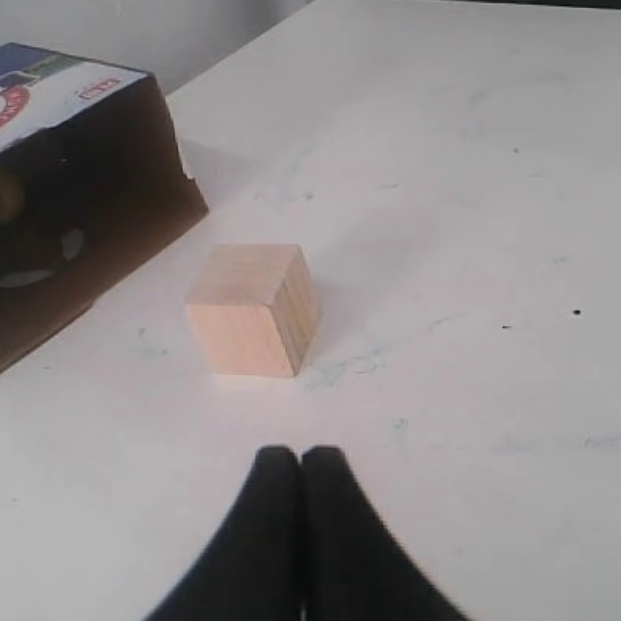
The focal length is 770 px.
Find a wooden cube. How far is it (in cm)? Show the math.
Position in the image: (252, 300)
Opposite edges: (252, 246), (252, 374)
Size in pixels = 374 − 246 = 128 px
Real size ≈ 8.0 cm
Distance from the camera = focal length × real size / size in pixels = 770 × 8.0 / 128 = 48.1 cm
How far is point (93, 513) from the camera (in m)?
0.44
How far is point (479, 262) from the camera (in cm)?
52.1
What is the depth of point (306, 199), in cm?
64.6
